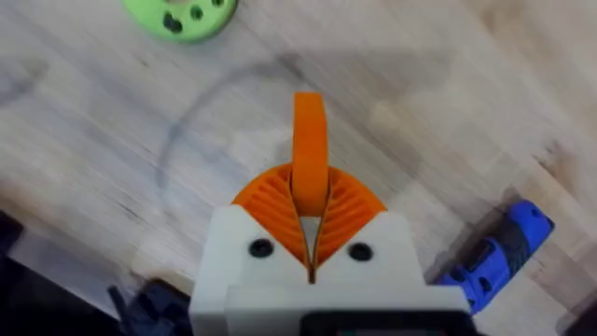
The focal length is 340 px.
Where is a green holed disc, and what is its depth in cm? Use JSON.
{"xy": [181, 20], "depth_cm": 26.0}
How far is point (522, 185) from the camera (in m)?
0.348
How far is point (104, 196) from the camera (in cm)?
32.2
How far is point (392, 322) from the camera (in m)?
0.107
